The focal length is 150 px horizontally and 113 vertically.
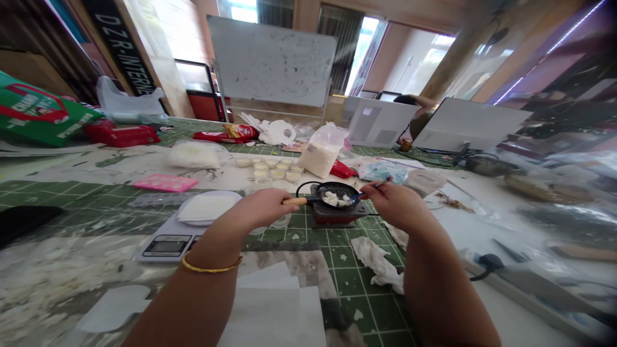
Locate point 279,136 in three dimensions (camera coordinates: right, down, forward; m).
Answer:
(-0.177, -0.282, 0.842)

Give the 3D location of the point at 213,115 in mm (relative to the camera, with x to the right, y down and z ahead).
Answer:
(-1663, -1340, 2568)

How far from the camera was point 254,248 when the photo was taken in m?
0.30

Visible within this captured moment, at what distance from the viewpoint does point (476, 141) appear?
0.93 meters

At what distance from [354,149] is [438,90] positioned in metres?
2.07

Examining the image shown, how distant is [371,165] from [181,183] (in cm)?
63.1

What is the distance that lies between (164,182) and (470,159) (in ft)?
4.68

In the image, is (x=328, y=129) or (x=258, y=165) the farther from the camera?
(x=258, y=165)

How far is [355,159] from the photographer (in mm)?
713

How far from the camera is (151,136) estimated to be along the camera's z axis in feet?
2.11

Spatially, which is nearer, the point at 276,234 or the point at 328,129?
the point at 276,234

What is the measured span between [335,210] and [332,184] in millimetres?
89

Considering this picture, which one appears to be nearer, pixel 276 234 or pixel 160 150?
pixel 276 234

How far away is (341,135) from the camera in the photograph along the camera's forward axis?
50.6 centimetres

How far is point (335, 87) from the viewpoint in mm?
2240

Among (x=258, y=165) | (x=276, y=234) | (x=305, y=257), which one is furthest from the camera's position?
(x=258, y=165)

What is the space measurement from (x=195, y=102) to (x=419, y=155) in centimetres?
338.6

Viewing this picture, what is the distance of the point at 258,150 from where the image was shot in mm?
729

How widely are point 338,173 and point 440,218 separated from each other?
1.182 feet

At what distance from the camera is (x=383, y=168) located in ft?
1.83

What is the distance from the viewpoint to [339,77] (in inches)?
81.39

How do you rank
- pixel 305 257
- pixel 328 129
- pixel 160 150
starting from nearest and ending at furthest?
pixel 305 257
pixel 328 129
pixel 160 150

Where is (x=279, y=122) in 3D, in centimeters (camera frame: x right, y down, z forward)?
(-20.0, -43.1, 94.2)
